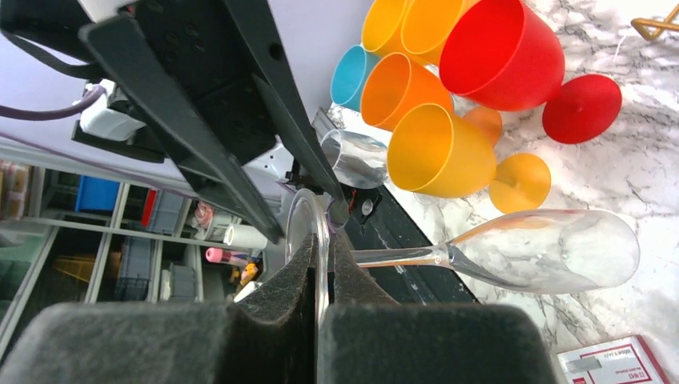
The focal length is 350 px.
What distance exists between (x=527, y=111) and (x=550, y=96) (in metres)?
0.113

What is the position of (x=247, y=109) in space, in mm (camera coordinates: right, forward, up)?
(-55, 204, 50)

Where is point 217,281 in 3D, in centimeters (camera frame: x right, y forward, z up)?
(-112.9, 315.5, -79.3)

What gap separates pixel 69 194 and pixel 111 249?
445mm

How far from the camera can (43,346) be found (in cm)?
3.2

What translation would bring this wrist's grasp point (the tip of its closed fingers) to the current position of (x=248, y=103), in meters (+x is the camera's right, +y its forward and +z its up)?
(-0.049, 0.052, 0.072)

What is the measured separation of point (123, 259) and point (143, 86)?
2.605 m

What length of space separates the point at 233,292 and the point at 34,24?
294.9cm

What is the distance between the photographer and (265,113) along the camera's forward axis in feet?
0.688

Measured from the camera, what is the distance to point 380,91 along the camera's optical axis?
1.370 ft

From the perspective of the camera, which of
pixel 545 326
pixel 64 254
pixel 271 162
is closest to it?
pixel 545 326

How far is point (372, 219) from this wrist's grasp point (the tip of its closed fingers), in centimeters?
47.7

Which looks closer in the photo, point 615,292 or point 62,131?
point 615,292

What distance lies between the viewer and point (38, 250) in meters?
2.095

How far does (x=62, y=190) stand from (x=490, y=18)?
2.781 m

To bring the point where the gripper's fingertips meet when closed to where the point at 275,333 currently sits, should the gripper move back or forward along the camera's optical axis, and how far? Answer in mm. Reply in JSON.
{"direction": "back", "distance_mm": 103}

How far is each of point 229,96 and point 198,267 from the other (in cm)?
266.7

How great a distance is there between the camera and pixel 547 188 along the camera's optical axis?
375mm

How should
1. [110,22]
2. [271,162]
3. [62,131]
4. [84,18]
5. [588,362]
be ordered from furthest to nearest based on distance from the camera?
1. [62,131]
2. [271,162]
3. [588,362]
4. [84,18]
5. [110,22]

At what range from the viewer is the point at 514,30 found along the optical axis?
29.4 centimetres

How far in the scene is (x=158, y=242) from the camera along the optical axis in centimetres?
250.9

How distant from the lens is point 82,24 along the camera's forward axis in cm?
20.4

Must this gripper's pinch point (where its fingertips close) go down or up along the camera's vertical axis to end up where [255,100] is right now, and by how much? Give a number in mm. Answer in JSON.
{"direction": "up", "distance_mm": 74}

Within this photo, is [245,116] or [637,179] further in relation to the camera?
[637,179]

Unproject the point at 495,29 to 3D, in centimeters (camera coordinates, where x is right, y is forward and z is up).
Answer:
(13.4, 30.1, 14.4)

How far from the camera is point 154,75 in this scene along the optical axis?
0.155 meters

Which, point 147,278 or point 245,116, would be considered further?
point 147,278
